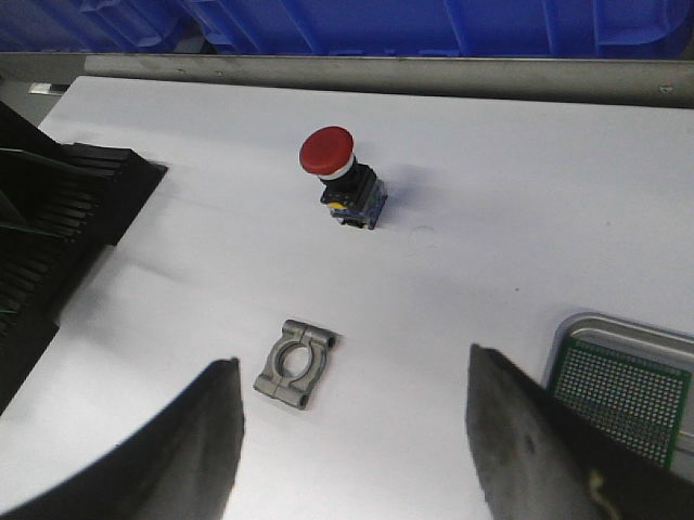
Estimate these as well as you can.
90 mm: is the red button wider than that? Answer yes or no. No
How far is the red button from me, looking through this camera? 346 mm
